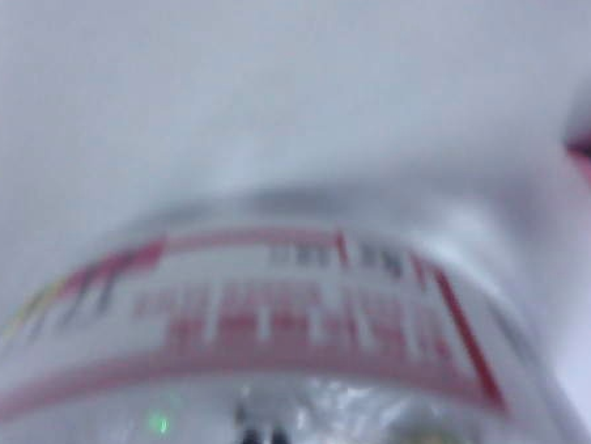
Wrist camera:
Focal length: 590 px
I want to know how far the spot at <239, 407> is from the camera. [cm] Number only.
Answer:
10.9
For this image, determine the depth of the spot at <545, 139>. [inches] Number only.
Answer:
3.5
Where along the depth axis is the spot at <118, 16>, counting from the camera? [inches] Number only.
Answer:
3.1
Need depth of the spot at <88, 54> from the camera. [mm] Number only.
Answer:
82
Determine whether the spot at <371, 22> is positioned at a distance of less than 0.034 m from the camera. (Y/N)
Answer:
N
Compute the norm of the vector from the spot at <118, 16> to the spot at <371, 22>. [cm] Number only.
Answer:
3.4
